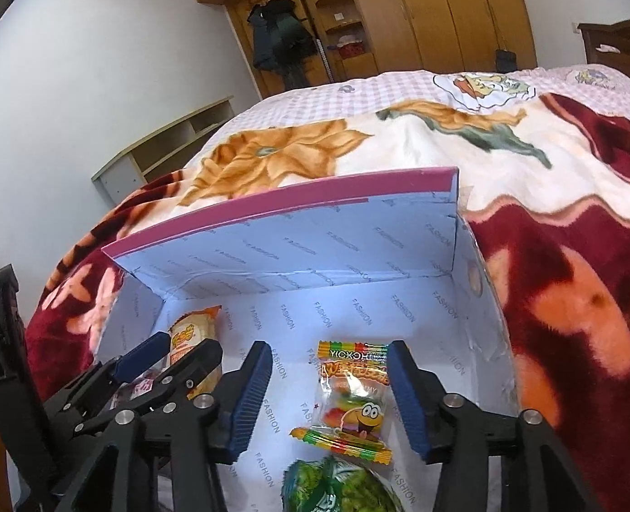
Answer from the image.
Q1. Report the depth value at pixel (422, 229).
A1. Roughly 13.7 centimetres

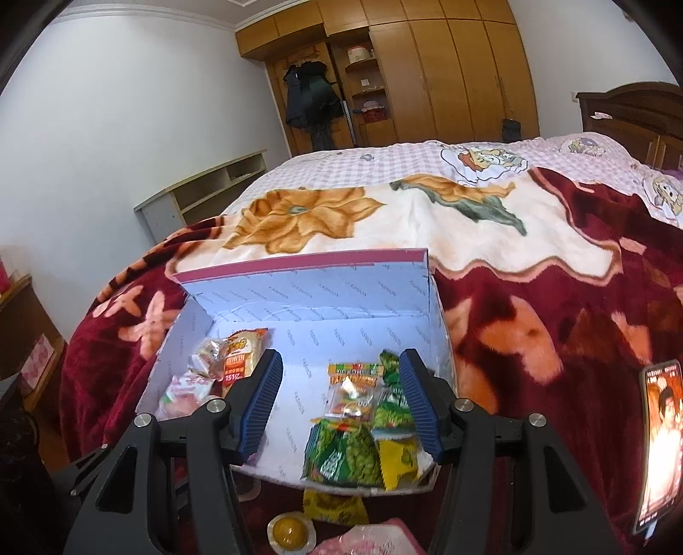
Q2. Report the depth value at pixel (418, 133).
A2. Roughly 225.6 centimetres

